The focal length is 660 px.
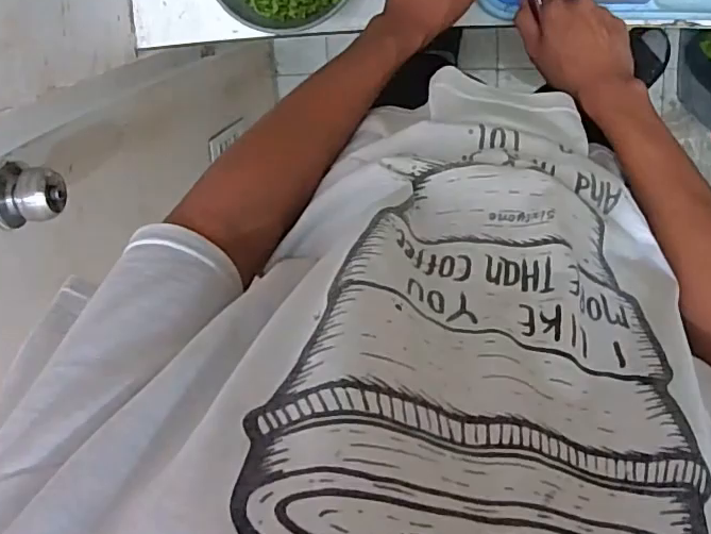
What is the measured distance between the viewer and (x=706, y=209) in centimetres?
41.5

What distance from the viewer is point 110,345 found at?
11.35 inches

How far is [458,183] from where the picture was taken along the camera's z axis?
39.6 centimetres

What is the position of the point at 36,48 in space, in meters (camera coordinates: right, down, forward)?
(-0.294, -0.181, 0.516)

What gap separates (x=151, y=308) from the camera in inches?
12.41

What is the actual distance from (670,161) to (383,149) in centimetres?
21.5

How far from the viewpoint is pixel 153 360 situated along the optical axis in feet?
0.933

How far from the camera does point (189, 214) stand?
0.397m

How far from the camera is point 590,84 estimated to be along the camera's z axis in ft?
1.654

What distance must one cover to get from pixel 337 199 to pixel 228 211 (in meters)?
0.070

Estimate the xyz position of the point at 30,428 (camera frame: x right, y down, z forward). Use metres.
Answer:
(-0.134, 0.069, 0.240)

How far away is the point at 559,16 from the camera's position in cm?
52.1

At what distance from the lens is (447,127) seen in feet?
1.431

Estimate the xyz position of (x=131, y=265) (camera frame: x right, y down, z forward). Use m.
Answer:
(-0.123, 0.002, 0.345)
